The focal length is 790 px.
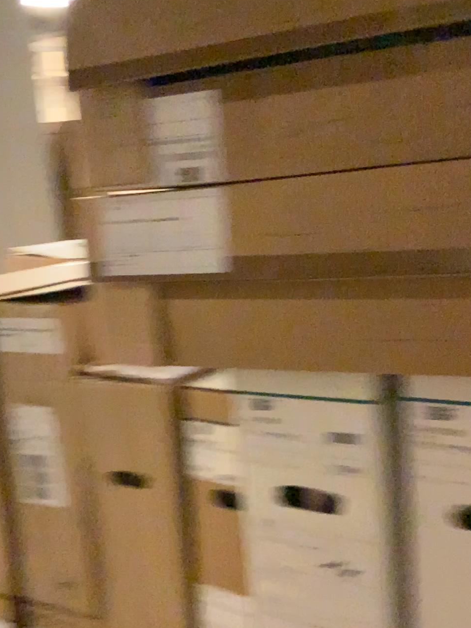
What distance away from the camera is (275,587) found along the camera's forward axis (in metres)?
1.06

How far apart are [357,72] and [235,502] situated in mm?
731

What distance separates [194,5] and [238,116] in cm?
12

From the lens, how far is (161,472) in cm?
137

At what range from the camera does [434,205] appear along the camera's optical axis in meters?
0.79

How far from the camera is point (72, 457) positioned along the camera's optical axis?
4.93 ft

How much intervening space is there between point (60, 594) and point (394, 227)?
3.80ft

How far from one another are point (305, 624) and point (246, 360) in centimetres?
38

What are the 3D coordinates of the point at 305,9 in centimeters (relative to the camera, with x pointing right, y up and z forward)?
(7, 31, 81)

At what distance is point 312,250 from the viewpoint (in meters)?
0.86

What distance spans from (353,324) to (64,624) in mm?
1097

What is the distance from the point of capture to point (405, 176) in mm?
801

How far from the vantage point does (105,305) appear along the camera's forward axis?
49.8 inches

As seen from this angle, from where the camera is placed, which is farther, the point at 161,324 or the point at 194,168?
the point at 161,324

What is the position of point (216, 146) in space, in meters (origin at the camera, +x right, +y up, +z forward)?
(-0.02, 0.19, 0.90)

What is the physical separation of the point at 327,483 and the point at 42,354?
0.70m

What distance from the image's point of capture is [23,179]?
367cm

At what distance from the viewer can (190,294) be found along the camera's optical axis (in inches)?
38.0

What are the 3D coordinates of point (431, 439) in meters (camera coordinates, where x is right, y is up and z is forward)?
(0.22, -0.14, 0.90)

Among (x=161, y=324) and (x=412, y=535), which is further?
(x=161, y=324)
